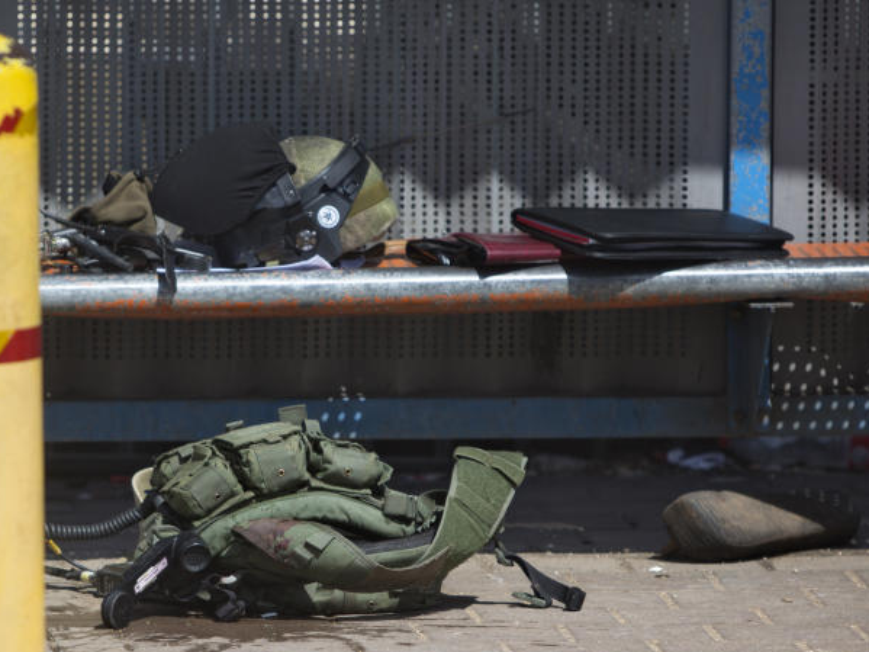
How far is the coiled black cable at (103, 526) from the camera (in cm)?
1310.9
